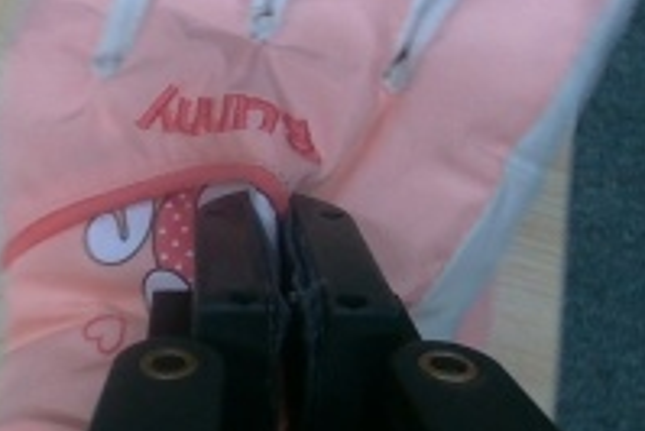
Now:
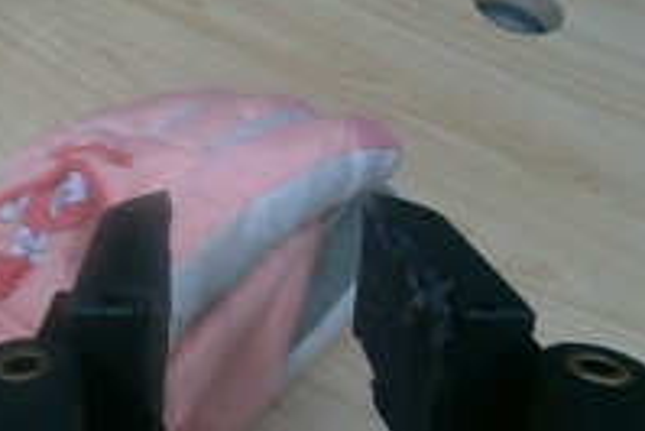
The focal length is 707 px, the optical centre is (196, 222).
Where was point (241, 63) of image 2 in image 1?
out of view
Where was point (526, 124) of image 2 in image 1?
out of view
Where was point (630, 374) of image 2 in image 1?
on the gripper
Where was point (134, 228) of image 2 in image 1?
on the gripper
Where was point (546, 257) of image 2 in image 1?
out of view
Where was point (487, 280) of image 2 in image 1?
on the gripper
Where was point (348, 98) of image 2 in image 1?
out of view
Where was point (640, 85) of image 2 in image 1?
out of view
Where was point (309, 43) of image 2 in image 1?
out of view
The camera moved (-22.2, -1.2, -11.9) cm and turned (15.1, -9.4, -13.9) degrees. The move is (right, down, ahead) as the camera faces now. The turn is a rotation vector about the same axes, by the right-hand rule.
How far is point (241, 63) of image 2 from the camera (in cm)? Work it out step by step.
Match in image 1: out of view, so can't triangulate
Depth ≈ 34.4 cm
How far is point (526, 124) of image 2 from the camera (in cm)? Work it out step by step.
Match in image 1: out of view, so can't triangulate
Depth ≈ 33.3 cm
